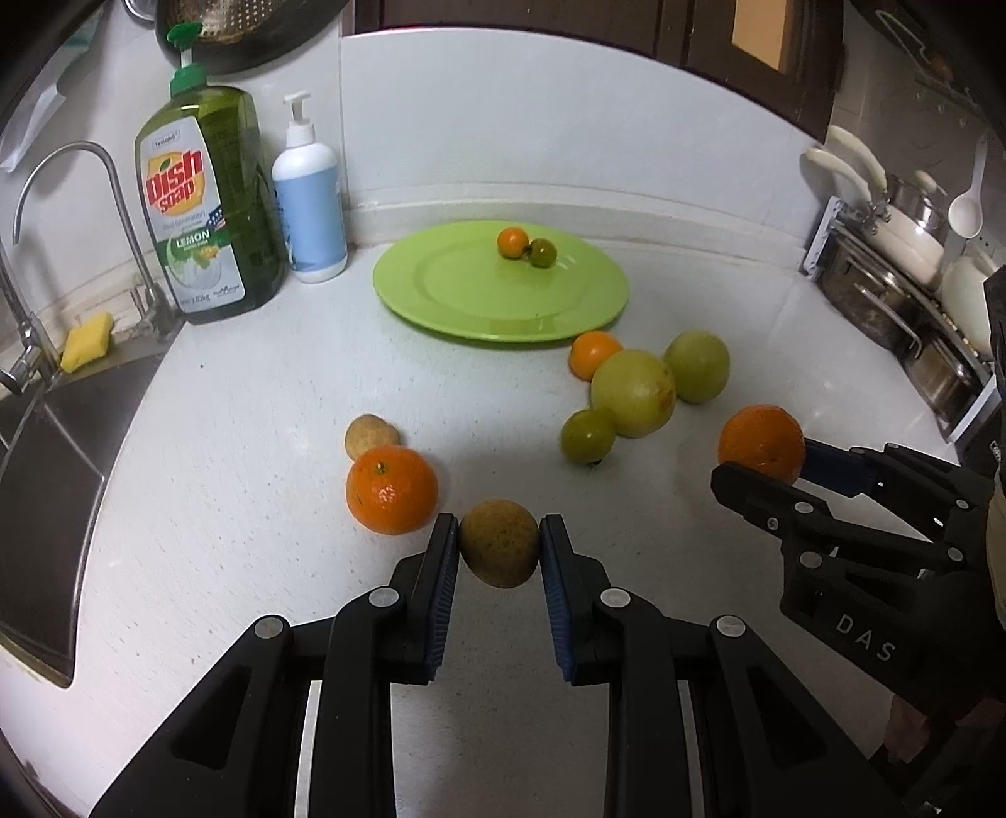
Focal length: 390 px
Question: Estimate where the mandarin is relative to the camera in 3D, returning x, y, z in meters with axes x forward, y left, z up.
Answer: (0.156, 0.044, -0.026)

